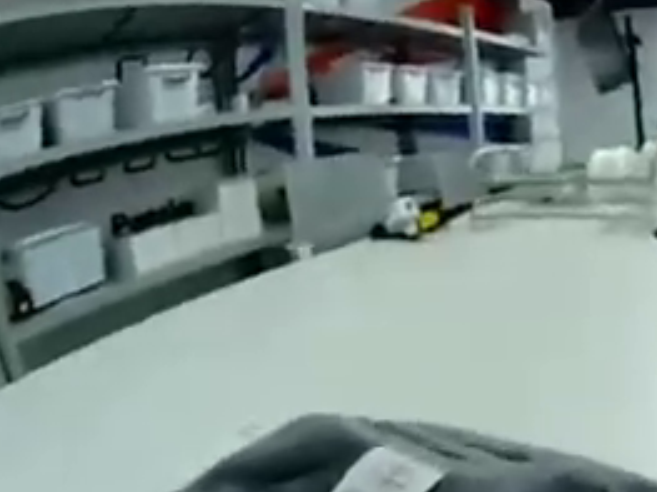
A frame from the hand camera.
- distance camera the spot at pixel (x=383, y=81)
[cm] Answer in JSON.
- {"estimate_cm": 298.3}
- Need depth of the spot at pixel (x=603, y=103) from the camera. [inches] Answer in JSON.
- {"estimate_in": 201.4}
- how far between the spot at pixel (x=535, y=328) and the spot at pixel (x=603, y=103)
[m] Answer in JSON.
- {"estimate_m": 5.619}
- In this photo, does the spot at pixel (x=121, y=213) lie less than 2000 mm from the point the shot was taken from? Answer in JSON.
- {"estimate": false}
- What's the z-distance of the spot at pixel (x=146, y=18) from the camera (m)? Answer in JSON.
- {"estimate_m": 2.187}
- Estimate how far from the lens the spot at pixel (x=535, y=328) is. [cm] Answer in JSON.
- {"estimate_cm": 46.9}
